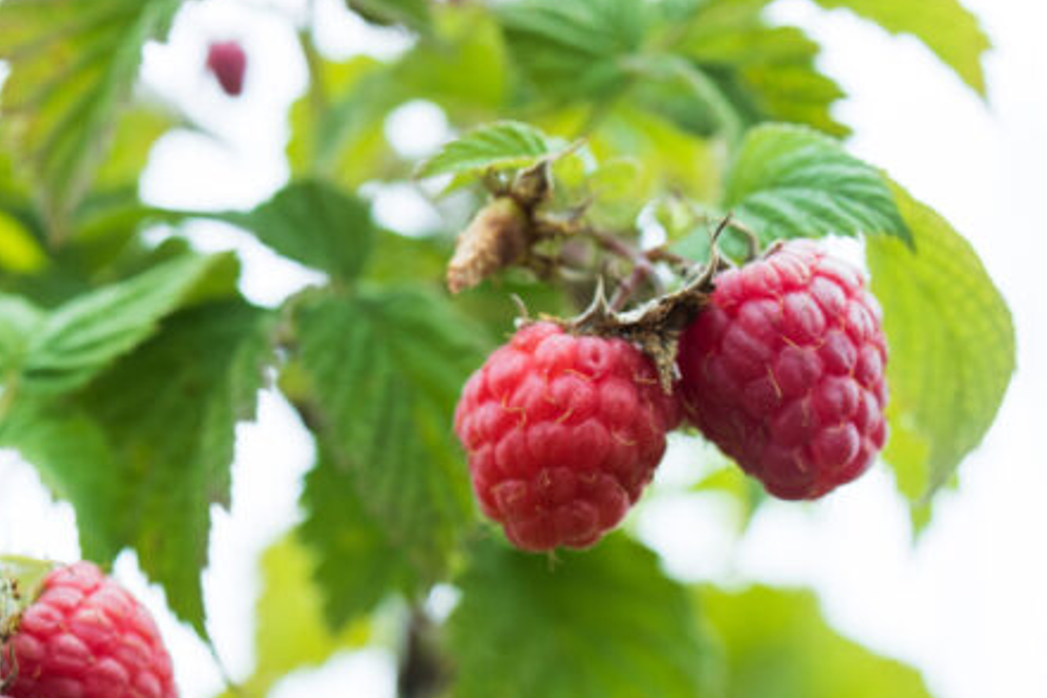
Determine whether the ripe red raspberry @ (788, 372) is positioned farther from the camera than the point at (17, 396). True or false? false
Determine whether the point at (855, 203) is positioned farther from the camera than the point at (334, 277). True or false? false
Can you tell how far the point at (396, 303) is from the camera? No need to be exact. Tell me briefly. The estimated depth of the point at (396, 303) from the camera is 12 inches.
